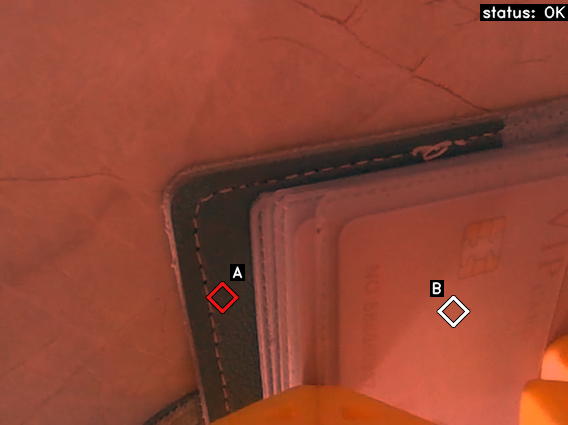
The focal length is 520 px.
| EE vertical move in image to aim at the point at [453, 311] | Up |
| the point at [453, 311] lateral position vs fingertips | Right by 25 millimeters |
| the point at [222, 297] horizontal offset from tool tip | Left by 15 millimeters |
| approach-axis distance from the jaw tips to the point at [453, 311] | 10 millimeters |
